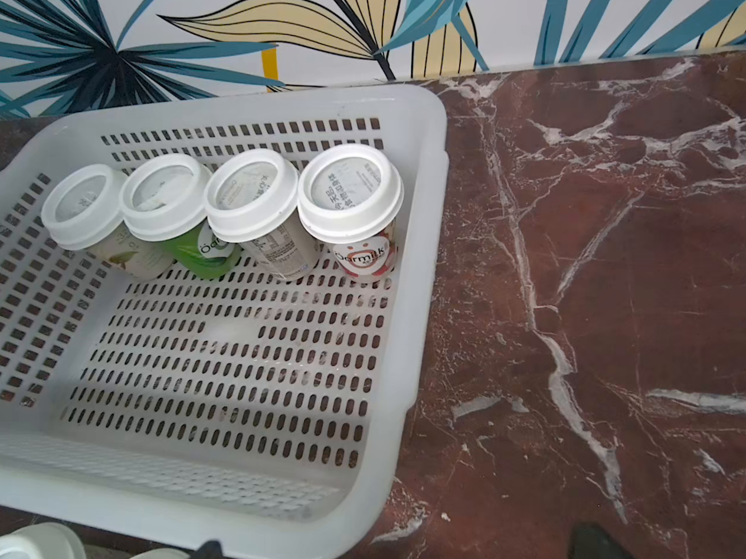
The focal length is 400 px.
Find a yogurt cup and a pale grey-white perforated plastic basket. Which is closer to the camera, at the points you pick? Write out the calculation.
Yogurt cup: pixel (351, 186), depth ≈ 27.7 cm
Pale grey-white perforated plastic basket: pixel (178, 409), depth ≈ 30.6 cm
Compare the depths: 27.7 < 30.6
Answer: yogurt cup
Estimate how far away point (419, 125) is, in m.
0.26
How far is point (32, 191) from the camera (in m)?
0.32
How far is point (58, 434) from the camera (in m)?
0.31
